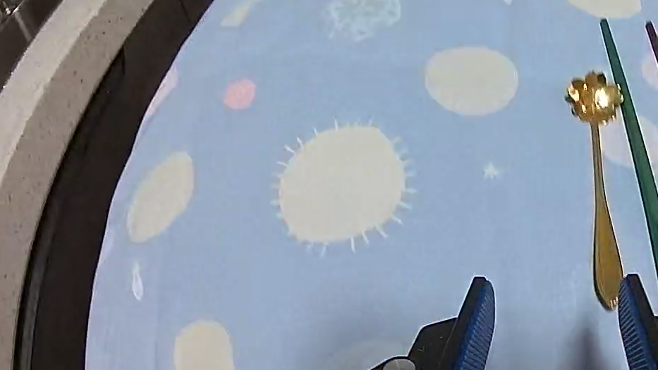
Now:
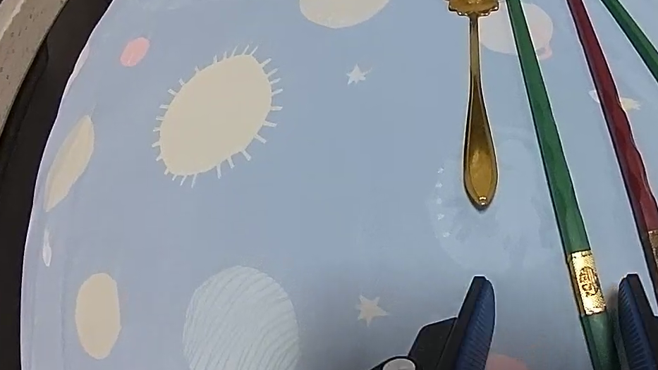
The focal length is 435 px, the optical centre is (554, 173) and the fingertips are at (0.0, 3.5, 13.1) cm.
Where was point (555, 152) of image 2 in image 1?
out of view
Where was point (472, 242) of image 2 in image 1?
[600, 336]
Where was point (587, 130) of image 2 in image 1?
out of view
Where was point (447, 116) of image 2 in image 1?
[578, 223]
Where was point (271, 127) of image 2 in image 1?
[406, 209]
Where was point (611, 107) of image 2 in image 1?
out of view
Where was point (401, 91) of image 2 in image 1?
[535, 193]
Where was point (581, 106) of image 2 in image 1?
out of view
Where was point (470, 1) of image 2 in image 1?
[594, 112]
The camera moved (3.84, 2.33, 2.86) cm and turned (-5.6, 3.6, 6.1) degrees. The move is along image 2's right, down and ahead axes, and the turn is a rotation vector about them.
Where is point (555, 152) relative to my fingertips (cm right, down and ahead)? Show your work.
Match in image 1: out of view, so can't triangulate
Estimated depth ≈ 15.2 cm
Right of the camera = (x - centre x) · depth / focal length = (555 - 554) · 15.2 / 435 = 0.0 cm
Down from the camera = (y - centre y) · depth / focal length = (152 - 173) · 15.2 / 435 = -0.7 cm
From the fingertips = (right, down, depth) - fingertips = (0.0, -0.7, 15.2) - (0.0, 3.5, 13.1) = (0.0, -4.2, 2.1) cm
Between the fingers? no
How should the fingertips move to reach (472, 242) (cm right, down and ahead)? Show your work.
Match in image 1: (600, 336)
Lens distortion: small
With the camera's turn undone = (600, 336) rotated by (5.6, -3.6, -6.1) degrees = (586, 284)
Parallax in x = 586 - 472 = 114 px
Pixels from centre = 586 - 554 = 32 px
Depth = (focal length · move right - pixels from centre · move ahead) / parallax = (435 · 3.84 - 32 · 2.86) / 114 = (1670.4 - 91.52) / 114 = 1578.88 / 114 = 13.8 cm
Right of the camera = (x - centre x) · depth / focal length = (472 - 554) · 13.8 / 435 = -2.6 cm
Down from the camera = (y - centre y) · depth / focal length = (242 - 173) · 13.8 / 435 = 2.2 cm
From the fingertips = (right, down, depth) - fingertips = (-2.6, 2.2, 13.8) - (0.0, 3.5, 13.1) = (-2.6, -1.3, 0.7) cm
Between the fingers? maybe
